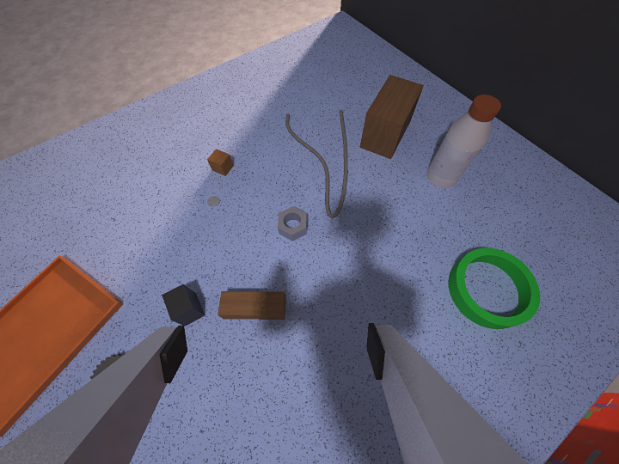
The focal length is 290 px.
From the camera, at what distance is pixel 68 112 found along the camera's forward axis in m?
1.39

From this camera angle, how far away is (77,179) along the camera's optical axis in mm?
463

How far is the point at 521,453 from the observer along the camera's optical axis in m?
0.30

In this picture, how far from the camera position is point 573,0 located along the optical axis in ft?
1.17

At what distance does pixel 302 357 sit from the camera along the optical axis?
0.34 metres

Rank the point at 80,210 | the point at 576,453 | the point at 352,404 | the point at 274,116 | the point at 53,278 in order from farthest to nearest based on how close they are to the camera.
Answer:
the point at 576,453 > the point at 274,116 > the point at 80,210 > the point at 53,278 > the point at 352,404

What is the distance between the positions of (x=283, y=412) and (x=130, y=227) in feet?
1.06

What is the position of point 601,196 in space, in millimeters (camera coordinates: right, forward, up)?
(430, 434, 53)

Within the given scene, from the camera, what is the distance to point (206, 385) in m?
0.33

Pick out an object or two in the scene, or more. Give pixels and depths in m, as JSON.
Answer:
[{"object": "nut", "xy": [289, 216], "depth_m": 0.415}, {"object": "bottle", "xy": [463, 142], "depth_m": 0.364}, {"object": "block", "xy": [252, 305], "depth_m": 0.346}, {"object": "coin", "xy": [213, 201], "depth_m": 0.438}]

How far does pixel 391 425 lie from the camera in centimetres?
31.1

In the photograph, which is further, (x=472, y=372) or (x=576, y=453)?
(x=576, y=453)

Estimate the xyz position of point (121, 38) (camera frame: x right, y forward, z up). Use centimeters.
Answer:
(-105.6, 165.3, 108.9)

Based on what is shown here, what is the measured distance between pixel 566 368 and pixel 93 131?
763mm

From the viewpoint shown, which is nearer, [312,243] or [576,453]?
[312,243]

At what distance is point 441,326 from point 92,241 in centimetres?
47.9

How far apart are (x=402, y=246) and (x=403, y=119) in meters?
0.18

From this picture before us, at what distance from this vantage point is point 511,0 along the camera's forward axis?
1.329 feet
